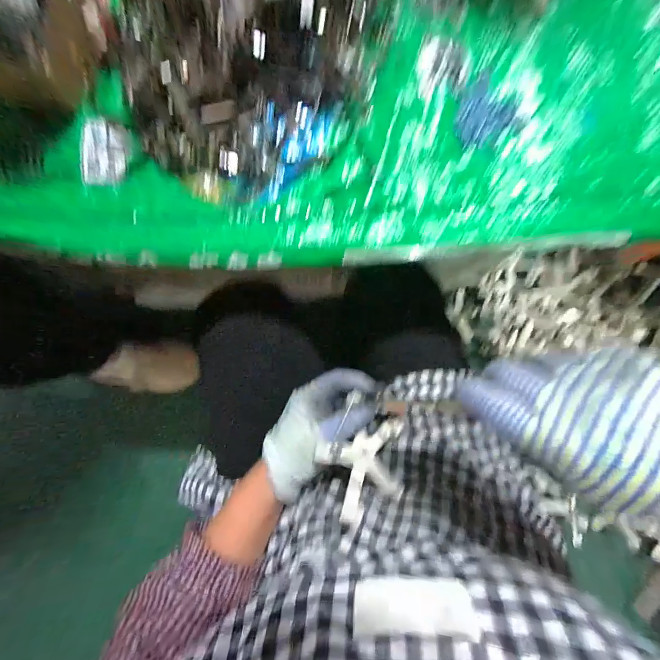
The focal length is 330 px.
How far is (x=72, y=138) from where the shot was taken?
30.9 cm

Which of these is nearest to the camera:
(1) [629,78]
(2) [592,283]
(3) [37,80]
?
(3) [37,80]

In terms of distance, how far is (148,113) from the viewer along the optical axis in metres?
0.301

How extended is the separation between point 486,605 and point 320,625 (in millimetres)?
90

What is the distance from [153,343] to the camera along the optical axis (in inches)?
25.59

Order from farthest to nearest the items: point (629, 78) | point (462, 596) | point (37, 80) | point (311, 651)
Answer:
point (629, 78), point (37, 80), point (462, 596), point (311, 651)

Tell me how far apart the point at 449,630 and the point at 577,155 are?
384 mm

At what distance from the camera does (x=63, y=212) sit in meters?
0.317

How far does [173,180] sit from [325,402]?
9.85 inches

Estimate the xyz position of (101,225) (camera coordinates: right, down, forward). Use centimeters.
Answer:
(-21.6, -9.9, 31.5)

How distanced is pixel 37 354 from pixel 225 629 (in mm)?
416

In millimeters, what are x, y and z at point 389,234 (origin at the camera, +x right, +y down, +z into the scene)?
(54, -85, 300)

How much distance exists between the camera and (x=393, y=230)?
0.301 metres

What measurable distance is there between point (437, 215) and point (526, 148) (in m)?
0.113

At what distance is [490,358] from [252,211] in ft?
1.846

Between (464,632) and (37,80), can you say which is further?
(37,80)

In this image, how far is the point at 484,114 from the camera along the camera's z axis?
1.052ft

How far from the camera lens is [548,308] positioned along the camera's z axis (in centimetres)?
64.3

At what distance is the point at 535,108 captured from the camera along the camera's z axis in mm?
320

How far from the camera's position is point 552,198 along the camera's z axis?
30.9 cm

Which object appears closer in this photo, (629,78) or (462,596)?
(462,596)

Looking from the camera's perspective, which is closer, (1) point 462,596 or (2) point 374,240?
(1) point 462,596

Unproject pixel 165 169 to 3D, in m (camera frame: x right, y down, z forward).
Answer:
(-0.153, -0.149, 0.309)
